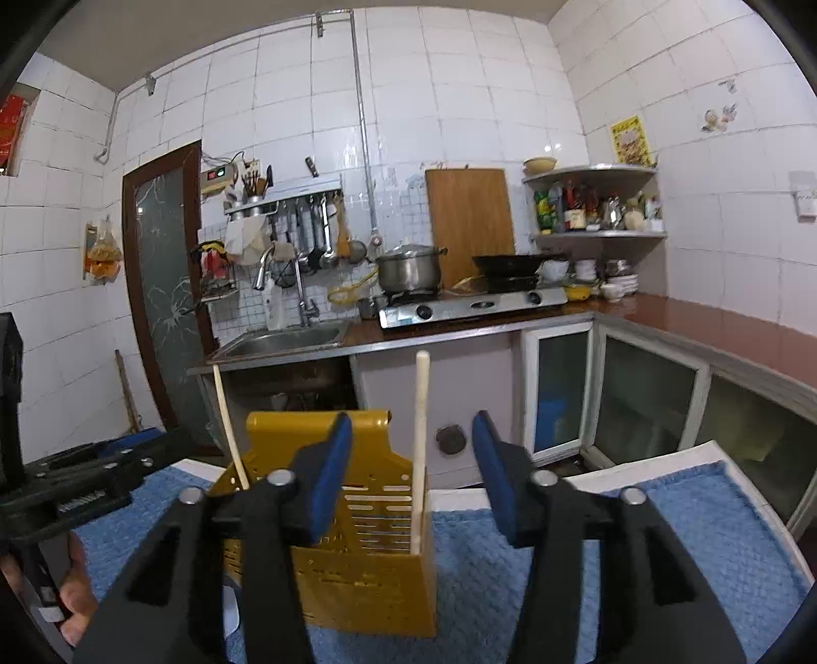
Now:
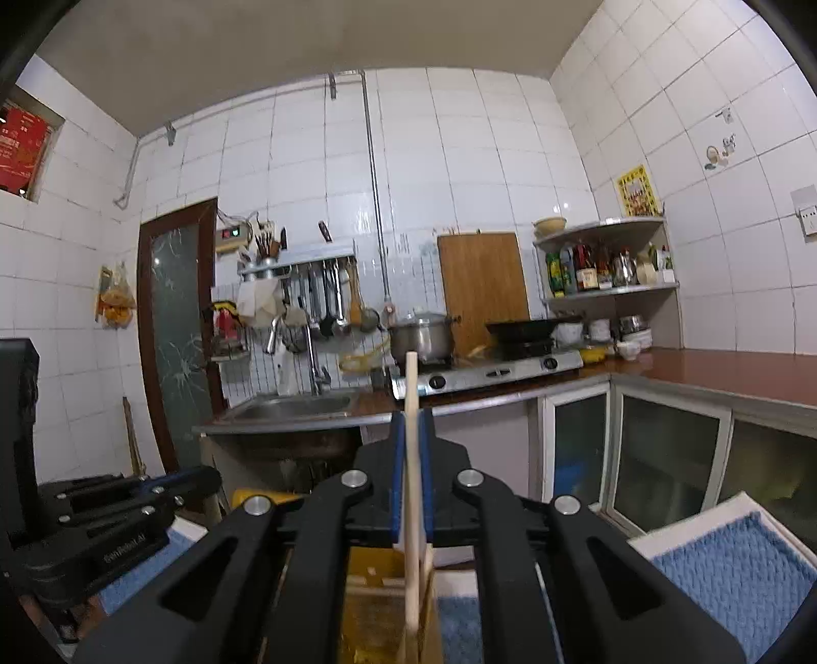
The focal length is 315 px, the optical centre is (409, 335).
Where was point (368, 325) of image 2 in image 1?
[356, 257]
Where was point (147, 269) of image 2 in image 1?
[132, 219]
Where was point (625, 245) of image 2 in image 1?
[615, 190]
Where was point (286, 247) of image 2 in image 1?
[272, 184]
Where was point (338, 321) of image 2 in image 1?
[326, 253]
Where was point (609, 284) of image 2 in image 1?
[596, 226]
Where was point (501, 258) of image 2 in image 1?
[489, 192]
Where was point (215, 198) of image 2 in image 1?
[198, 141]
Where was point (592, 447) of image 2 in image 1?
[574, 383]
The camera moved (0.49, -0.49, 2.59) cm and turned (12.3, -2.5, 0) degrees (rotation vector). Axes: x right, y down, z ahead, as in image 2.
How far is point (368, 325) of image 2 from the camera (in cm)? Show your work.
Same point in image 1: (356, 257)
Lens distortion: small
With the camera's turn undone = (356, 257) rotated by (-12.3, 2.5, 0) degrees = (371, 326)
Shift in x = 371 - 368 = 3 px, too small to triangulate
Estimated depth ≈ 144.6 cm
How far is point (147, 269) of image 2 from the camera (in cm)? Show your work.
Same point in image 1: (132, 219)
Lens distortion: too large to triangulate
Estimated depth ≈ 143.1 cm
